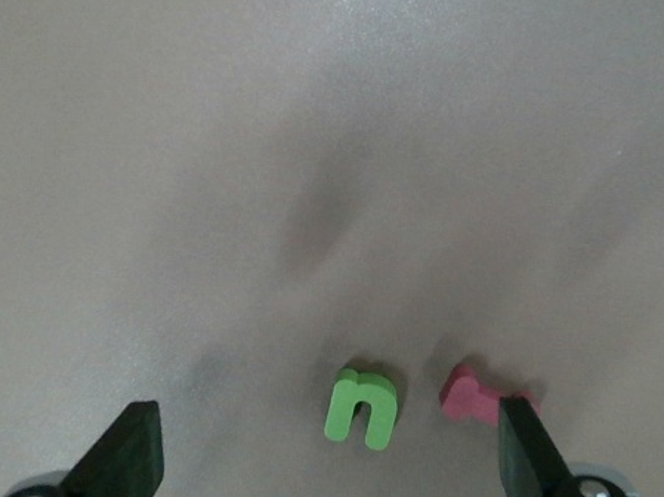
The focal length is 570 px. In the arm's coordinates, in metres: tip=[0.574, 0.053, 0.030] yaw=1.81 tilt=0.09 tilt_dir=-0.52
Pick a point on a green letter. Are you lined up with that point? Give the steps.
Green letter: pixel (373, 389)
Spot straight below the gripper: (343, 349)
Gap right in the image: about 0.010 m
Gap up in the image: about -0.012 m
Image right, in the arm's axes = (cos(yaw), sin(yaw)) = (cos(1.81), sin(1.81)) = (-0.237, 0.972)
Image up, in the arm's axes = (-sin(yaw), cos(yaw)) = (-0.972, -0.237)
Move = gap right * image right + gap up * image up = 0.010 * (-0.237, 0.972) + (-0.012) * (-0.972, -0.237) = (0.009, 0.013) m
New position = tip + move = (0.574, 0.053) + (0.009, 0.013) = (0.583, 0.066) m
Distance to move = sqrt(0.009^2 + 0.013^2) = 0.016 m
Lined up (within 0.02 m)? 0.016 < 0.02, so yes
